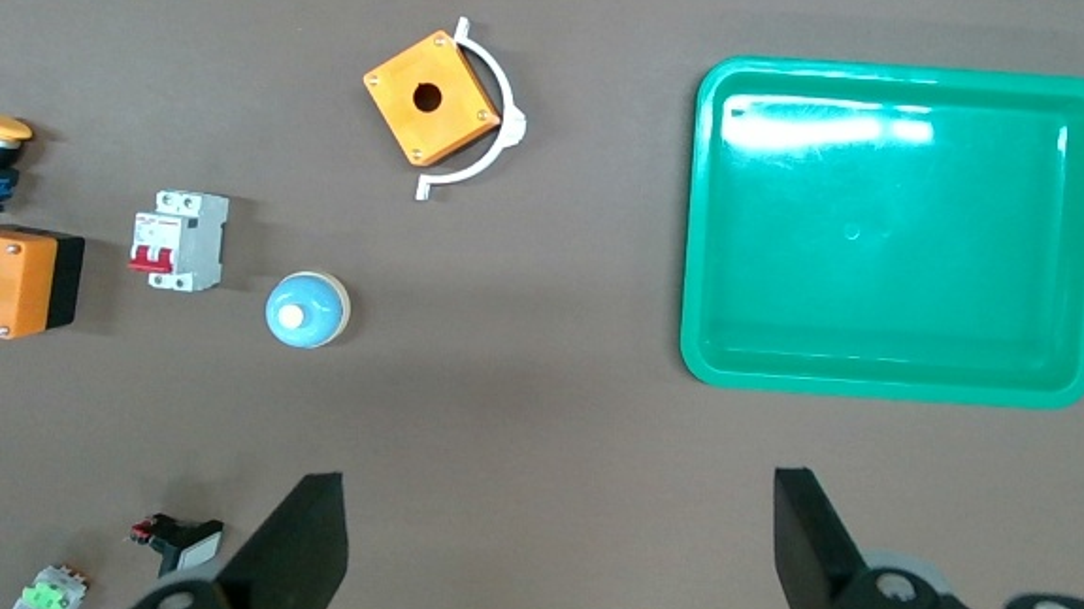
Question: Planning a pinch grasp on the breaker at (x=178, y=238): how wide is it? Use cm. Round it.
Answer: The real-world width of the breaker at (x=178, y=238) is close to 7 cm.

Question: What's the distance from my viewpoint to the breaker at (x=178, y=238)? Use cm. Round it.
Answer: Seen from the camera, the breaker at (x=178, y=238) lies at a depth of 55 cm.

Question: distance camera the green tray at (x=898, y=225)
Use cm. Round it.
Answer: Relative to the camera, the green tray at (x=898, y=225) sits at a depth of 60 cm.

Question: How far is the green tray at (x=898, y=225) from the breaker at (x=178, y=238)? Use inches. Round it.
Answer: Straight-line distance, the green tray at (x=898, y=225) to the breaker at (x=178, y=238): 22 in.

